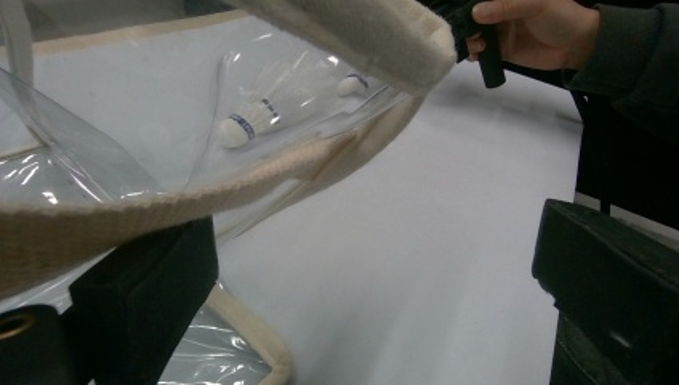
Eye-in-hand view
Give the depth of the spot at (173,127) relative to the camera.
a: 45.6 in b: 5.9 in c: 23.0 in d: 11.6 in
d: 11.6 in
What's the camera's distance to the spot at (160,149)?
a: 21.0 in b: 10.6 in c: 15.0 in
b: 10.6 in
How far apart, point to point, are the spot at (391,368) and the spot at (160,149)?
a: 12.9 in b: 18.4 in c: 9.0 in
c: 9.0 in
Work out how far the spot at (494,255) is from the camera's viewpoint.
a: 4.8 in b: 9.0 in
b: 9.0 in
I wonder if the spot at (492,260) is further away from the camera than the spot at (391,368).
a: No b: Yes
b: Yes
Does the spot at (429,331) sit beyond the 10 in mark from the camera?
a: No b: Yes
a: No
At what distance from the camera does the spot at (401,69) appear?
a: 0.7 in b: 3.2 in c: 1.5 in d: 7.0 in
b: 3.2 in
